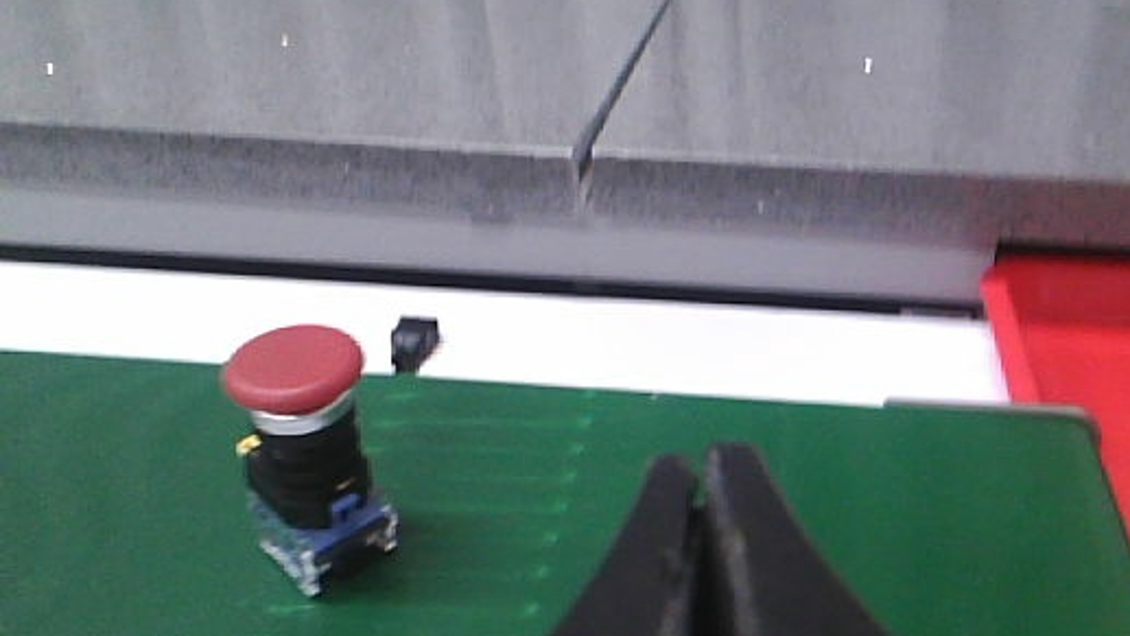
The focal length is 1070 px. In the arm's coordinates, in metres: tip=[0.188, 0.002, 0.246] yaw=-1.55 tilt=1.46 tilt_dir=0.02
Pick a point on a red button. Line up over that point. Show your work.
Red button: at (302, 451)
Going straight down, the gripper lands: below the picture
Offset right in the picture ≈ -0.114 m
Offset up in the picture ≈ 0.153 m
Picture right, in the arm's axes = (cos(yaw), sin(yaw)) = (cos(-1.55), sin(-1.55)) = (0.021, -1.000)
Picture up, in the arm's axes = (-sin(yaw), cos(yaw)) = (1.000, 0.021)
Move = offset right × picture right + offset up × picture up = -0.114 × (0.021, -1.000) + 0.153 × (1.000, 0.021) = (0.151, 0.117) m
New position = tip + move = (0.188, 0.002) + (0.151, 0.117) = (0.339, 0.119) m
Length of the move = √(0.151² + 0.117²) = 0.191 m
Lined up already (within 0.02 m)? 0.191 ≥ 0.02, so no
